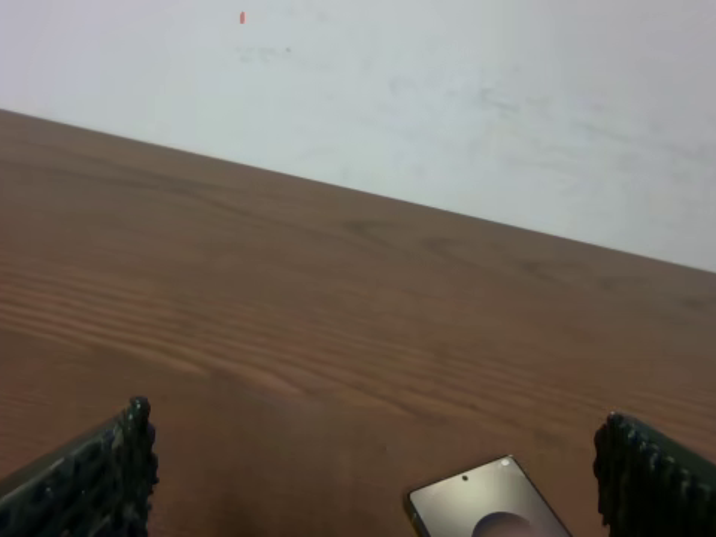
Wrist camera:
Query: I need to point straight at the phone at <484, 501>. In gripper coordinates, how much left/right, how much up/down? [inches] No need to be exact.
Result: right 2, then down 6
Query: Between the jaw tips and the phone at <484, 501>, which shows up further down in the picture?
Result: the phone at <484, 501>
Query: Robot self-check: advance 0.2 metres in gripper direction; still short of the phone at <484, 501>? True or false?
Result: false
